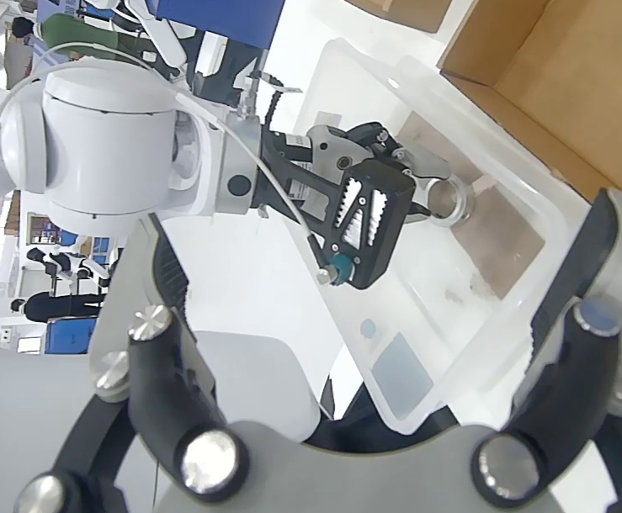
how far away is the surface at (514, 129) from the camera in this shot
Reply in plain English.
The camera is 24.4 centimetres from the surface at (514, 129).
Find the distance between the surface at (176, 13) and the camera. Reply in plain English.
It's roughly 118.2 centimetres from the lens.
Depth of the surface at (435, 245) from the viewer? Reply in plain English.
I'd say 37.7 centimetres.
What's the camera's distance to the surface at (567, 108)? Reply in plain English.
About 25.8 centimetres from the camera.
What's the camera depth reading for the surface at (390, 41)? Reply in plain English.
Approximately 42.6 centimetres.
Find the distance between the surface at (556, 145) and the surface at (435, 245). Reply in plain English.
Estimated: 14.7 centimetres.
